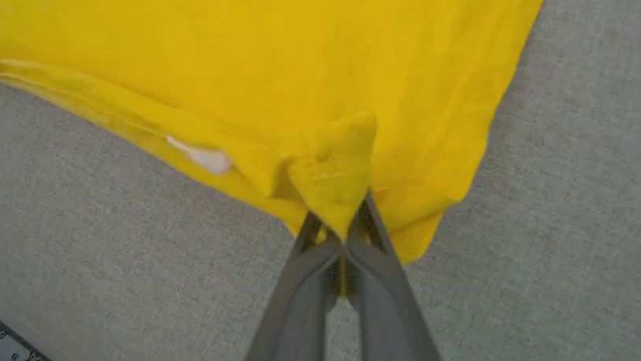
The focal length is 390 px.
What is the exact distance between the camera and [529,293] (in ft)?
0.428

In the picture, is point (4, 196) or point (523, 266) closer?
point (523, 266)

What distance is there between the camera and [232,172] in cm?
15.8

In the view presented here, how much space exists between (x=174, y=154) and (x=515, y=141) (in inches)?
5.41

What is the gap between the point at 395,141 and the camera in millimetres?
146

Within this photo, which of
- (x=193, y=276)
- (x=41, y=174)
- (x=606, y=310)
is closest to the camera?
(x=606, y=310)

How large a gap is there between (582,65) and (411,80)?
7.0 cm

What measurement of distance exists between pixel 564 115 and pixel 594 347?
0.277 ft

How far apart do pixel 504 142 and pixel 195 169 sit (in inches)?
4.90

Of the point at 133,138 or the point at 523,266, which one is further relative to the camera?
the point at 133,138

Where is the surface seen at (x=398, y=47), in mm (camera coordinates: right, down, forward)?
(33, -55, 159)

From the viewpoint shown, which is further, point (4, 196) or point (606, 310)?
point (4, 196)

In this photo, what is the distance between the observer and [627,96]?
14.2 cm

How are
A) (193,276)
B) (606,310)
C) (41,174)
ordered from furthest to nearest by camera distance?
(41,174) > (193,276) > (606,310)

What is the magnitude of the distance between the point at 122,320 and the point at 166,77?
0.102 m

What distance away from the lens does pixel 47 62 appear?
0.188 metres

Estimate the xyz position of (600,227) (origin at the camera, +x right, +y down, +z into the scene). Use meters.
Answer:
(0.101, 0.017, 0.132)

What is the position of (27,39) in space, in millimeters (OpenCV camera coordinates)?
(-142, -68, 193)

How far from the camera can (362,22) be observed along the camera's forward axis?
0.542ft

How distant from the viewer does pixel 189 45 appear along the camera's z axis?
0.176 metres

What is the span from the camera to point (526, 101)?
14.9 cm

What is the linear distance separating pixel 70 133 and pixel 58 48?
41 mm

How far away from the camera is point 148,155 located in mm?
175
